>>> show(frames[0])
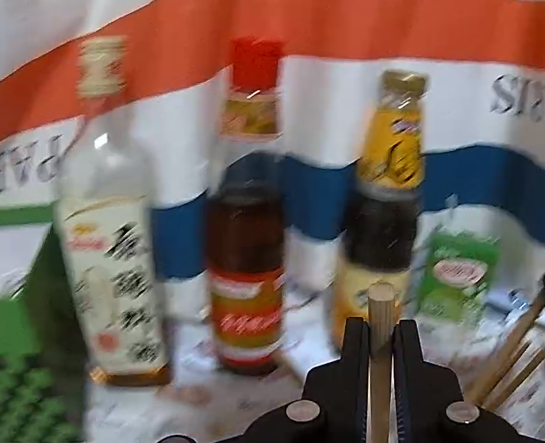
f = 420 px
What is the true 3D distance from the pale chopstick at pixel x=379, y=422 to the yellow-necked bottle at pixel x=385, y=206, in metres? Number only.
0.190
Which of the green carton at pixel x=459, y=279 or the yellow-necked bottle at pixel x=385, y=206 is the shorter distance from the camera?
yellow-necked bottle
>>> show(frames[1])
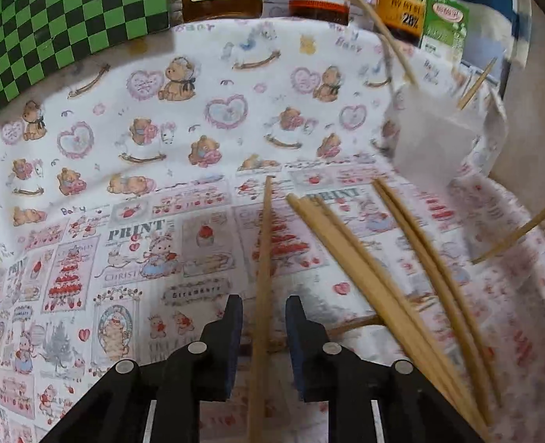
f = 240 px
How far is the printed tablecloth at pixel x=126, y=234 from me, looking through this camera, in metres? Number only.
0.172
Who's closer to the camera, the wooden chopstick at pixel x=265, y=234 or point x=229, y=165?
wooden chopstick at pixel x=265, y=234
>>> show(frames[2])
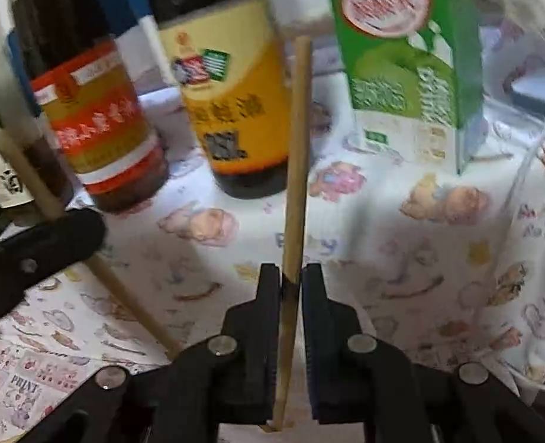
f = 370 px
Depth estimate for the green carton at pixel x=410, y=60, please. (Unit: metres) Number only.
0.141
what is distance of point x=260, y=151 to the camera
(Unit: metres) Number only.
0.173
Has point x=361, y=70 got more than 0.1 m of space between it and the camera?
yes
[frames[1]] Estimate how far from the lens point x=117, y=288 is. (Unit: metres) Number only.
0.136
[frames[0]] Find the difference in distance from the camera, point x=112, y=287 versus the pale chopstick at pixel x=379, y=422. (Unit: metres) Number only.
0.148
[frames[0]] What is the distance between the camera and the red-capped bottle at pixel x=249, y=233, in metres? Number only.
0.283
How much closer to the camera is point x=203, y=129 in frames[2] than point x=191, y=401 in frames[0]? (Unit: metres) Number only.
0.128
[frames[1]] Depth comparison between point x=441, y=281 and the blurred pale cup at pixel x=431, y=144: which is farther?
blurred pale cup at pixel x=431, y=144
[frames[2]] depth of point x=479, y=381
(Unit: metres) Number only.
0.066
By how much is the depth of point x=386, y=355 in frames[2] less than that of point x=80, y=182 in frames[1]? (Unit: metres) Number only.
0.089
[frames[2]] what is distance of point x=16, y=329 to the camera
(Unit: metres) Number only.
0.314
